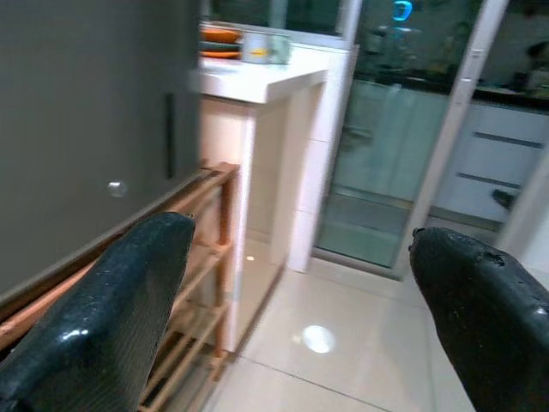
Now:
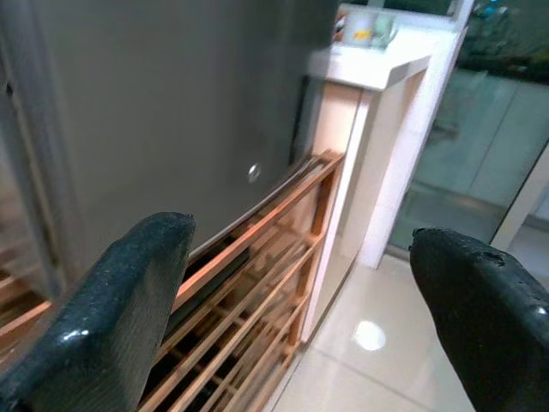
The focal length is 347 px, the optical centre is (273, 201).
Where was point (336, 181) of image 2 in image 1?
[234, 191]
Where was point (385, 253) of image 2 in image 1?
[313, 257]
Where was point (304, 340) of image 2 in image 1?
[230, 350]
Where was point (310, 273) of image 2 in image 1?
[225, 282]
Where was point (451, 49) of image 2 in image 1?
[345, 64]
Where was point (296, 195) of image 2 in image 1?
[181, 206]
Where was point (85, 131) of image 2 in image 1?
out of view
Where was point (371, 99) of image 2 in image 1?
[257, 113]
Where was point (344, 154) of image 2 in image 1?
[238, 165]
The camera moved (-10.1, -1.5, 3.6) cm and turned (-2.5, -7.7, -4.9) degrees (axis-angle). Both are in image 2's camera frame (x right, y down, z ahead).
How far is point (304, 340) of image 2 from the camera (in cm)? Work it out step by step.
In image 1: (230, 350)
Lens distortion: small
Corrected for the turn = (230, 350) rotated by (2.5, 7.7, 4.9) degrees = (266, 329)
Parallax in x = 266 - 304 = -38 px
Pixels from centre = 266 - 273 = -7 px
Depth = (focal length · move right - pixels from centre · move ahead) / parallax = (347 · (-10.1) - (-7) · 3.6) / (-38) = (-3504.7 - (-25.2)) / (-38) = -3479.5 / (-38) = 91.6 cm
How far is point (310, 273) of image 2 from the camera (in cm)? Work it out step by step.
In image 1: (225, 282)
Lens distortion: small
Corrected for the turn = (225, 282) rotated by (2.5, 7.7, 4.9) degrees = (266, 263)
Parallax in x = 266 - 310 = -44 px
Pixels from centre = 266 - 273 = -7 px
Depth = (focal length · move right - pixels from centre · move ahead) / parallax = (347 · (-10.1) - (-7) · 3.6) / (-44) = (-3504.7 - (-25.2)) / (-44) = -3479.5 / (-44) = 79.1 cm
